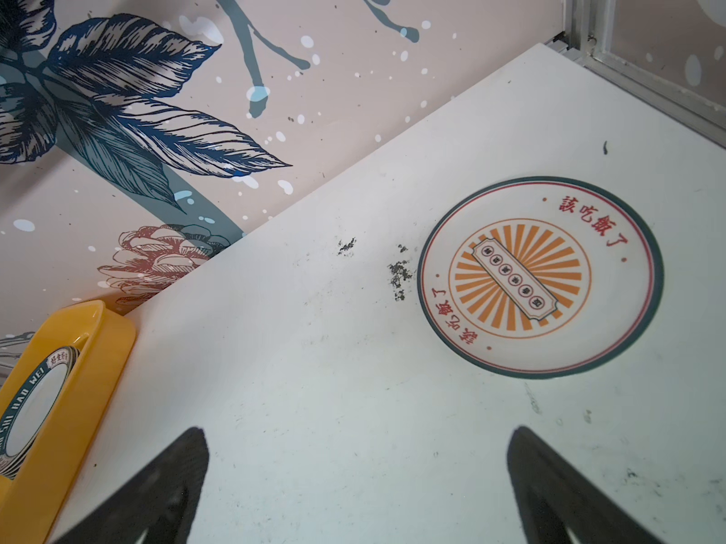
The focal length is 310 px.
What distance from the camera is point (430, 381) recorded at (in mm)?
270

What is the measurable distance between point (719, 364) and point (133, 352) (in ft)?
2.286

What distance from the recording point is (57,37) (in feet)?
1.039

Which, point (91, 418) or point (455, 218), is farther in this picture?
point (91, 418)

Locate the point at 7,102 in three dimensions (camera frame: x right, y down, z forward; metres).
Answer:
(-0.415, -0.186, 0.345)

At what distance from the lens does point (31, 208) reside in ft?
1.428

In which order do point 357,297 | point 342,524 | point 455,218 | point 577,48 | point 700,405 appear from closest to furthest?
point 700,405
point 342,524
point 455,218
point 357,297
point 577,48

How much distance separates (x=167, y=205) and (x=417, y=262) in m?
0.406

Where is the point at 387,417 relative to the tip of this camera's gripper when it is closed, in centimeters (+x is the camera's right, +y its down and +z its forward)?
(2.4, 7.1, 17.7)

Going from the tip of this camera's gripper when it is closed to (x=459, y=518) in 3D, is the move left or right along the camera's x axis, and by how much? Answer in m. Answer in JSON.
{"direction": "right", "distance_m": 0.070}

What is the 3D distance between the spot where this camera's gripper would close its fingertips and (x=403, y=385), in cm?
19.4

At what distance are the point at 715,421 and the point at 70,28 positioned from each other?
0.627m

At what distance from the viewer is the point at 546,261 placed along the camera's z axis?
0.267 meters

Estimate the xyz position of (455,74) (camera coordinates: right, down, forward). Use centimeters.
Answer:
(13.0, -26.0, 42.7)

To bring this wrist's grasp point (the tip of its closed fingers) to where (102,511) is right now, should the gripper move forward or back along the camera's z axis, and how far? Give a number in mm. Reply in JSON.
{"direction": "back", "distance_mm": 32}

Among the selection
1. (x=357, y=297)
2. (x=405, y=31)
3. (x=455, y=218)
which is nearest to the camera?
(x=455, y=218)

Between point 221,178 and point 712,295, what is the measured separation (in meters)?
0.544

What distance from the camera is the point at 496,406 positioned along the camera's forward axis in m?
0.239

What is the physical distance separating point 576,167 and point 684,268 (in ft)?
0.398

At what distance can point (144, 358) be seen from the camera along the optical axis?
19.20 inches

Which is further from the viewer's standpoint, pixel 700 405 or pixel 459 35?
pixel 459 35

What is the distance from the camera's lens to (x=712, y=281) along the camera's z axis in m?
0.214

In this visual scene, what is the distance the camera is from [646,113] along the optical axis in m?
0.291

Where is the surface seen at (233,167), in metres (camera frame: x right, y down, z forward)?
(-0.198, -0.149, 0.459)

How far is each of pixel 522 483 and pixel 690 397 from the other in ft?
0.629

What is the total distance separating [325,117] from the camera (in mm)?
434
